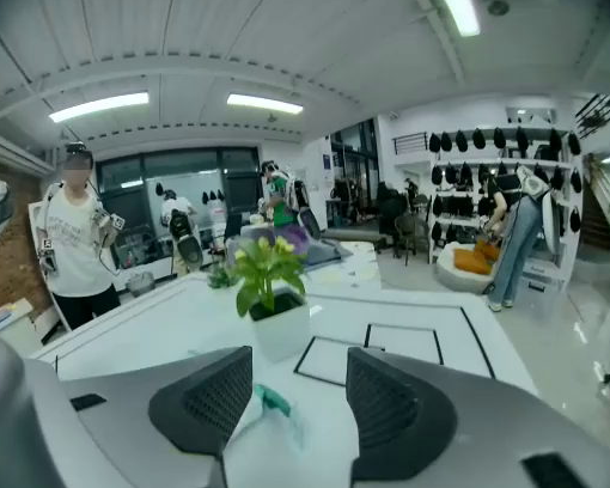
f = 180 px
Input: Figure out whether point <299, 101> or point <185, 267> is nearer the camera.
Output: point <185, 267>
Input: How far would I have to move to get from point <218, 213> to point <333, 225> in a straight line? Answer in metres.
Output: 2.91 metres
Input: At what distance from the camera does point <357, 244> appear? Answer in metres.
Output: 1.17 metres
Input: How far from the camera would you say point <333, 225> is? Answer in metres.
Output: 4.89 metres
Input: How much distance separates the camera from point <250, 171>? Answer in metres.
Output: 4.06 metres
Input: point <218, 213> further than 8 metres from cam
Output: no
